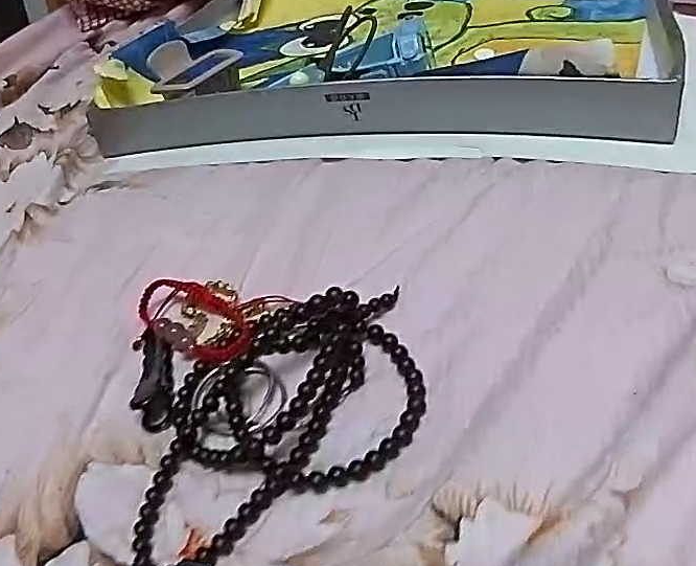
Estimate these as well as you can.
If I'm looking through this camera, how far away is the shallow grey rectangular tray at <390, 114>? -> About 321 mm.
